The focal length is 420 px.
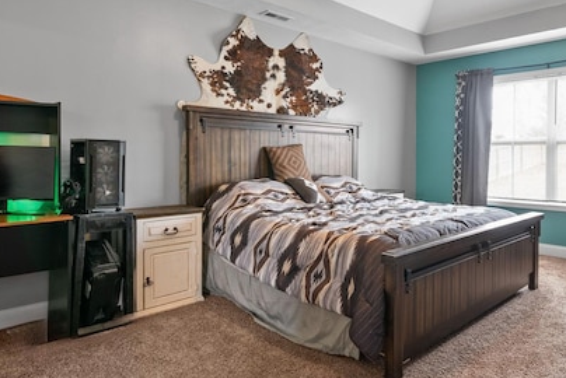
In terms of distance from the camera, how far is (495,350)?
7.95 ft

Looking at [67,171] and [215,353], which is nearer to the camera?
[215,353]

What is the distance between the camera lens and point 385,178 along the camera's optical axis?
571 cm

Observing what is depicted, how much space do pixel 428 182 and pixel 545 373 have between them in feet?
12.6

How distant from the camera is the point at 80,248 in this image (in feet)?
9.73

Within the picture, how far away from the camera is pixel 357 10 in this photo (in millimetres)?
4387

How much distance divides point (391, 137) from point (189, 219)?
130 inches

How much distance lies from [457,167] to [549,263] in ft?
5.35

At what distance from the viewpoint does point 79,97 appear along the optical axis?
11.1 ft

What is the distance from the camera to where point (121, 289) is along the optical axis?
3177 mm

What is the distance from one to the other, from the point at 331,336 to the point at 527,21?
12.8ft

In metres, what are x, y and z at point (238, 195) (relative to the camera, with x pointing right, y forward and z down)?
(-0.34, 3.64, 0.04)

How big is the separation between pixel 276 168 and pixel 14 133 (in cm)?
200

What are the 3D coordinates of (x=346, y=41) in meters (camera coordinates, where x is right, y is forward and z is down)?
(0.75, 4.76, -1.72)

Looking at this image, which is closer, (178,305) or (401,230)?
(401,230)

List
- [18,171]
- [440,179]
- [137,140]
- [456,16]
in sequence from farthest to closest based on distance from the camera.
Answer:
[440,179]
[456,16]
[137,140]
[18,171]

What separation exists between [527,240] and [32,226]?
3.55 m

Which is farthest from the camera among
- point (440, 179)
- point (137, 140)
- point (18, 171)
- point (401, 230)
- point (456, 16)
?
point (440, 179)

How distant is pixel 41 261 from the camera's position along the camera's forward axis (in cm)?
298

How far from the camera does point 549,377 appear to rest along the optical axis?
82.9 inches

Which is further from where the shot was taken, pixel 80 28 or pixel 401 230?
pixel 80 28

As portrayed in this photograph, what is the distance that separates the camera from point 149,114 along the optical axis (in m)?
3.69

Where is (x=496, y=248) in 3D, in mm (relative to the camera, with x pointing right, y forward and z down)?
(1539, 2880, 431)
